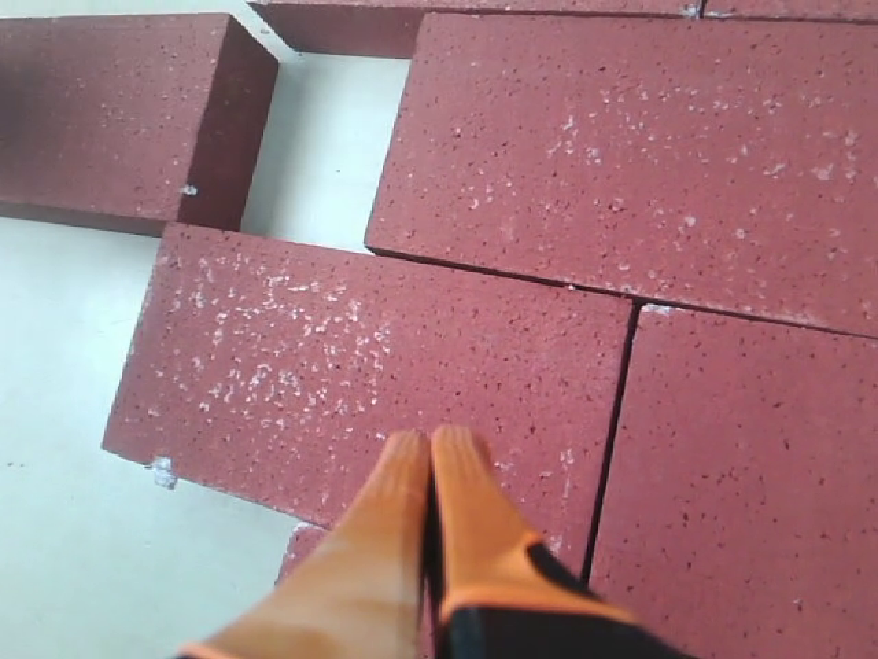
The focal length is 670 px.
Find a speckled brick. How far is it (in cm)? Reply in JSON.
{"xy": [345, 357], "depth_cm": 30.4}
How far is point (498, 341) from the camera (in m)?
0.280
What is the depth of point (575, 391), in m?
0.265
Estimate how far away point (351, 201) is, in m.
0.374
